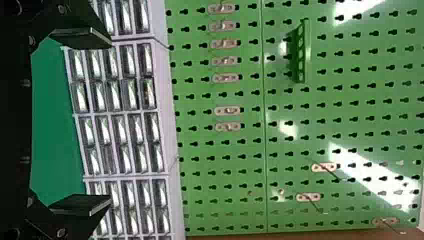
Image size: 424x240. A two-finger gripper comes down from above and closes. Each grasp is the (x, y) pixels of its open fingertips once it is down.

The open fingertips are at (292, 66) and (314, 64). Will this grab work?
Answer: Yes

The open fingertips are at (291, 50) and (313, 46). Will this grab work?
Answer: Yes

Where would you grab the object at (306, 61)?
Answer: [[292, 41], [313, 63]]

